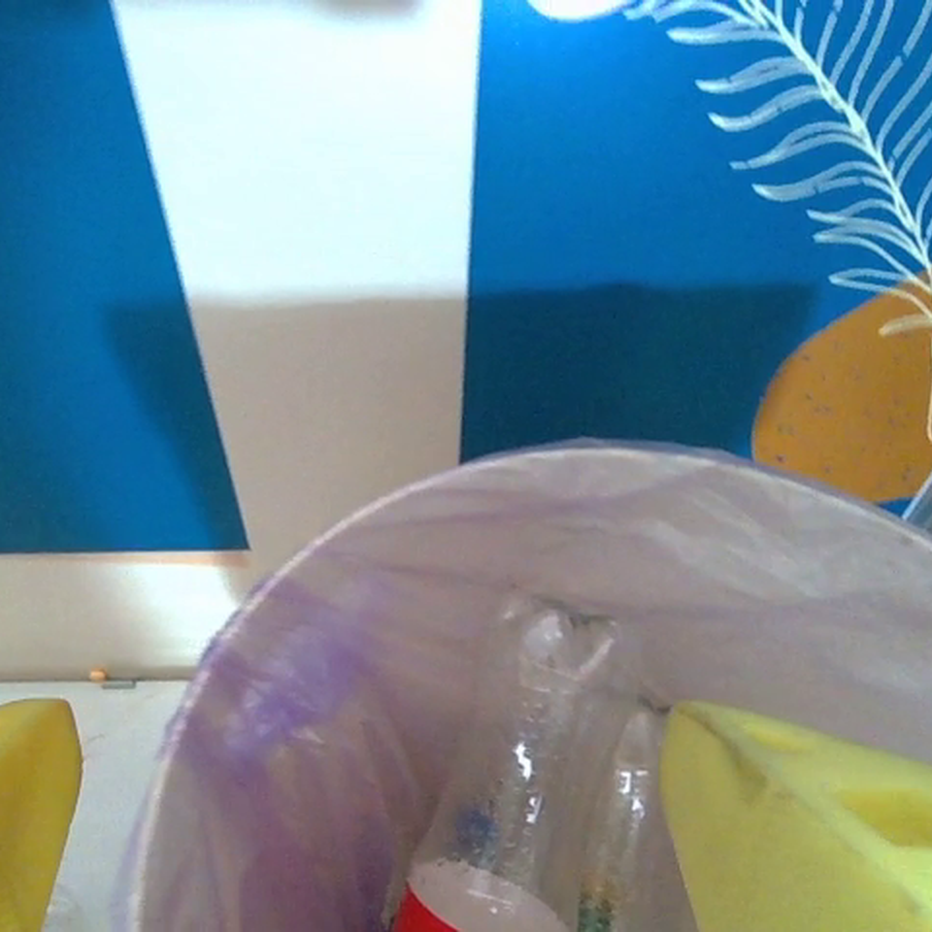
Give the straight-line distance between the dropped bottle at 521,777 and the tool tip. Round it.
24cm
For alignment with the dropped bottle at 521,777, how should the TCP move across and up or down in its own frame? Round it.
right 6cm and down 18cm
